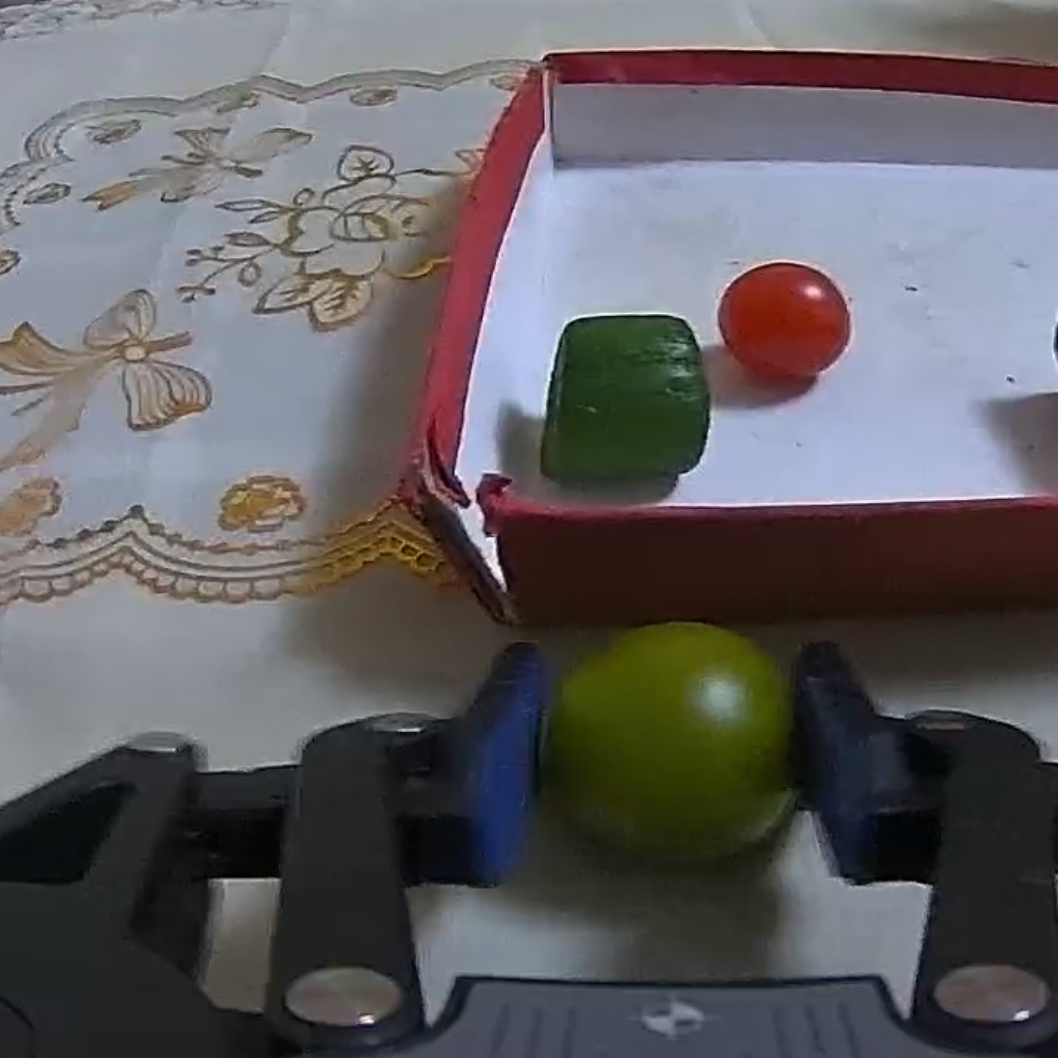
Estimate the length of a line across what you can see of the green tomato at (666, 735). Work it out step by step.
Real size ≈ 3.1 cm
Edge pixels: (666, 624), (666, 865)
Apparent size = 865 − 624 = 241 px
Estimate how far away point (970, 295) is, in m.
0.28
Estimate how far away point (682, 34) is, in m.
0.45
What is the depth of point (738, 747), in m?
0.13
